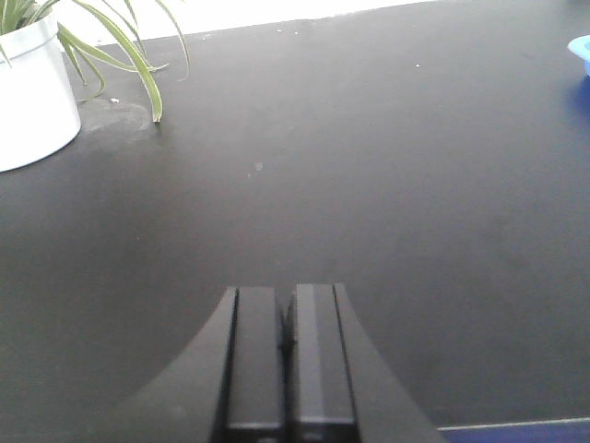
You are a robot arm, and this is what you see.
camera range to the surface at (80, 218):
40.0 centimeters
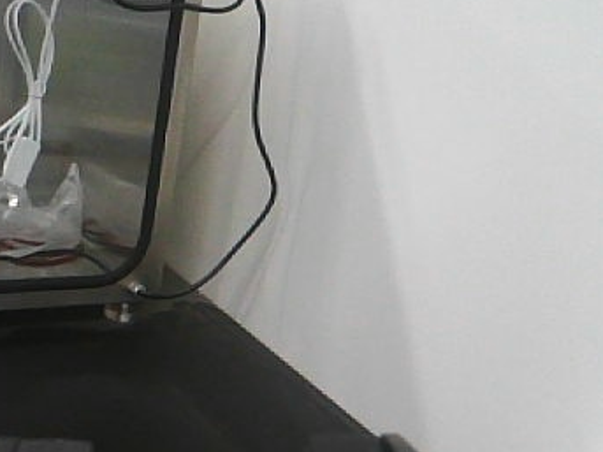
camera range to the surface at (159, 426):
88.9 centimeters
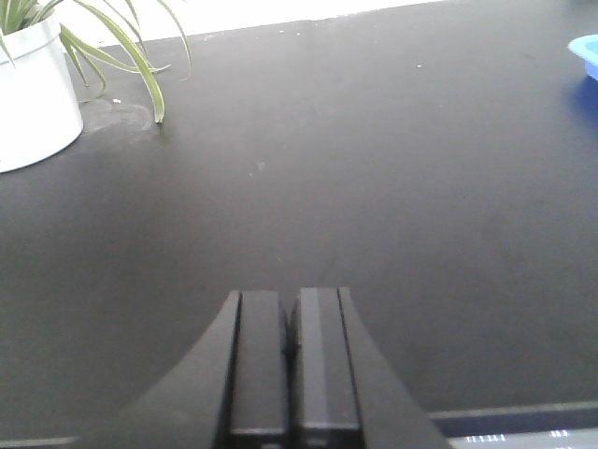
camera range to the surface at (386, 301):
28.4 centimeters
